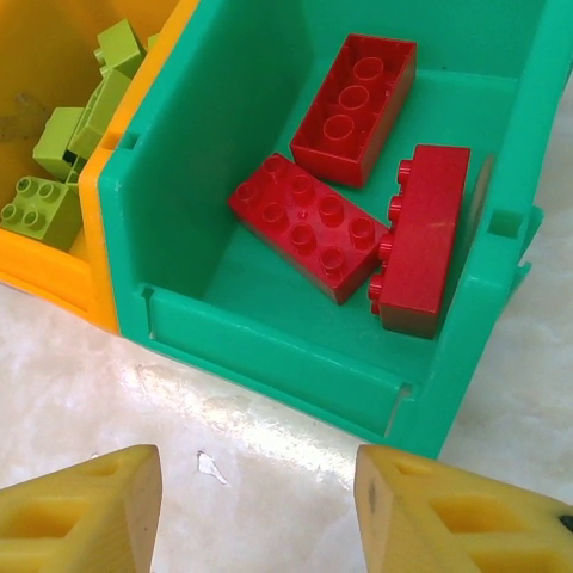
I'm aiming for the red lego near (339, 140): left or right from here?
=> right
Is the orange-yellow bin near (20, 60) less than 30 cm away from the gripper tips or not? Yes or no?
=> yes
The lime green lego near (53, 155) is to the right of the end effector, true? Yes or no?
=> no
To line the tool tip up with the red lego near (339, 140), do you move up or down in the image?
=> up
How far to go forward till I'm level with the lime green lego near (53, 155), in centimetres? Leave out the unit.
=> 16.7
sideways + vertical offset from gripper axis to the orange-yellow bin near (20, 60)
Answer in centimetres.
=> left 11.5; up 7.5
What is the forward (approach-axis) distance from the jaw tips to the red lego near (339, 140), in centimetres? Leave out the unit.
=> 13.1
